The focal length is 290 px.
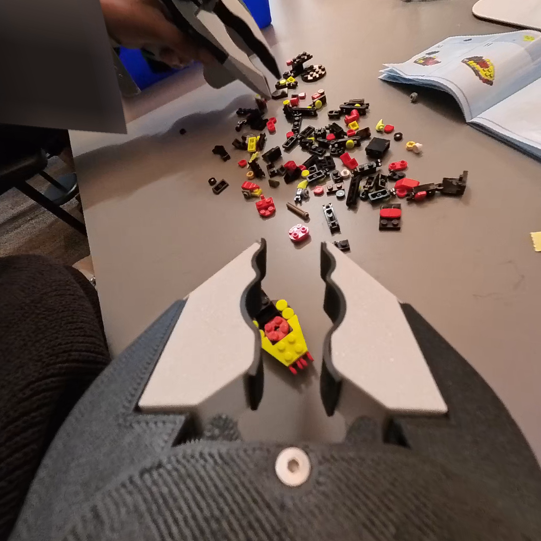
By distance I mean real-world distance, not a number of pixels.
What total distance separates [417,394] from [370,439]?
0.66 inches

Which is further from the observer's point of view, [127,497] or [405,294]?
[405,294]

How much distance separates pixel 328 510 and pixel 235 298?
6.2cm

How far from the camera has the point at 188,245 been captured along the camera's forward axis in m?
0.271

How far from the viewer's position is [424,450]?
0.175 ft

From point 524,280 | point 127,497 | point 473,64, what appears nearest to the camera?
point 127,497

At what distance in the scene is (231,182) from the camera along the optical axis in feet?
0.982

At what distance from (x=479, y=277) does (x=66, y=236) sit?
69.96 inches

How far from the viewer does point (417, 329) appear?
79 millimetres

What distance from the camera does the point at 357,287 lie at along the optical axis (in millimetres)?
97

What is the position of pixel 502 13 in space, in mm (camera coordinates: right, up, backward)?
(270, 297, -306)

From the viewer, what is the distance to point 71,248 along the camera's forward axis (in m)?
1.463

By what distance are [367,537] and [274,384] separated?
14.7 cm

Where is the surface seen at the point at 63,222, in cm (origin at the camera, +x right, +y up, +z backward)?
(-106.6, 24.9, -160.5)

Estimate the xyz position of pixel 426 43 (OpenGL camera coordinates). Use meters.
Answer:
(0.189, 0.271, -0.325)

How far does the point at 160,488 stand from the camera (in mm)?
49

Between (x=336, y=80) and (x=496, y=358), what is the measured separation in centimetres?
34.2

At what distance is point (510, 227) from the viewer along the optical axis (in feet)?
0.607

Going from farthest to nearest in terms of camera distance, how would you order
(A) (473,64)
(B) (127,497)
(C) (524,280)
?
(A) (473,64) > (C) (524,280) > (B) (127,497)

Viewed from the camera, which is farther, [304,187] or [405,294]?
[304,187]

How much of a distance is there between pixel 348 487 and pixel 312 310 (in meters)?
0.156

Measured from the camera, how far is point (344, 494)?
0.046 m
